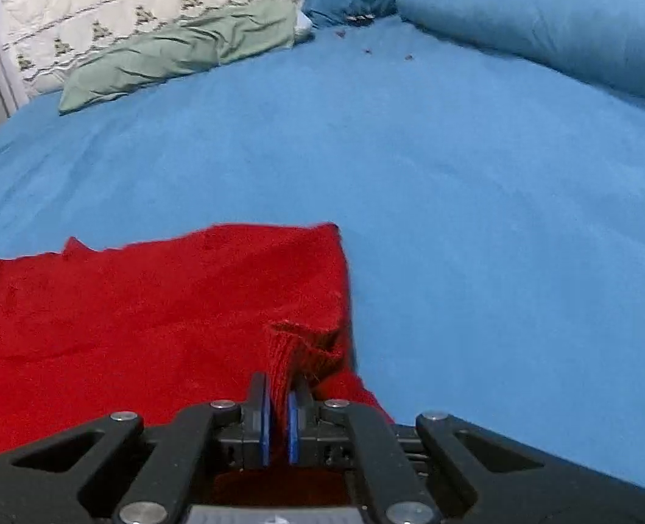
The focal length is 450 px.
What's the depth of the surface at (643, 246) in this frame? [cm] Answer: 21.4 cm
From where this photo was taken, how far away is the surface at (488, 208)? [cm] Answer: 27.1 cm
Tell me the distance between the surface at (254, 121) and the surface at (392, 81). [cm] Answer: 19.4 cm
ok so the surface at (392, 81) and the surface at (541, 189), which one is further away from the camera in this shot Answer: the surface at (392, 81)
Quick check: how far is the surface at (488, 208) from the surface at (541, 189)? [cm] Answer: 4.7 cm
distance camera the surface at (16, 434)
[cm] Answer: 14.7 cm
